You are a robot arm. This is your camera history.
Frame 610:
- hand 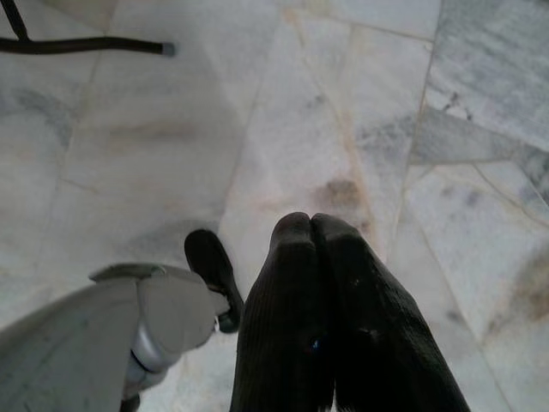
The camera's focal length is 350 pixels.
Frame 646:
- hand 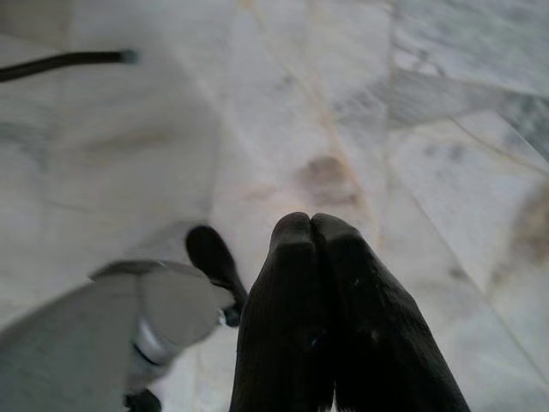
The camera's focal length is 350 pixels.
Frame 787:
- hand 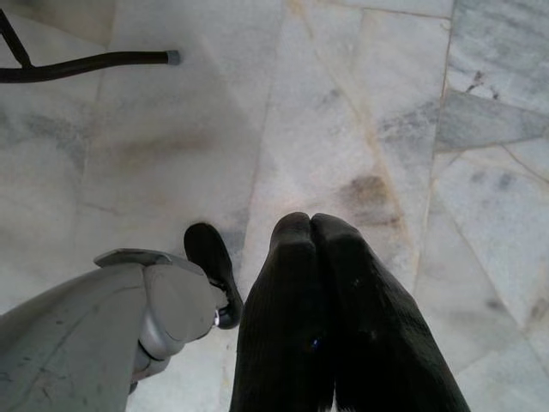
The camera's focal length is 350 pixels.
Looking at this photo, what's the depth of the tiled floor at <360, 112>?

66.6 cm

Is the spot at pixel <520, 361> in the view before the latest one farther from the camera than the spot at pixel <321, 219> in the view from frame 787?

yep

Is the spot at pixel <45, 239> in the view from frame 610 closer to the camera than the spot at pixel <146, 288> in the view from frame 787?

nope

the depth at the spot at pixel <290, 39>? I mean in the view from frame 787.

67.2 cm

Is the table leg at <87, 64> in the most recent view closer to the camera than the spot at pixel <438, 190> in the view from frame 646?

yep

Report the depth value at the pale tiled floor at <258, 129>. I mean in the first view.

68.9 cm

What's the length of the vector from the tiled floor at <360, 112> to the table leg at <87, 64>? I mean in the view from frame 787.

48.4 cm

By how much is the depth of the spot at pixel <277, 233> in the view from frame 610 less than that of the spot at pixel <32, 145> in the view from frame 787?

58.4 cm

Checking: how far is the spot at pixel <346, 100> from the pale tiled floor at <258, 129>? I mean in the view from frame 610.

18.9 cm

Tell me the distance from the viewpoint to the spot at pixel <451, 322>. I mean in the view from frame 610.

66.9 cm

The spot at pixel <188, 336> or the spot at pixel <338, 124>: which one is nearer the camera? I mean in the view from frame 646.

the spot at pixel <188, 336>

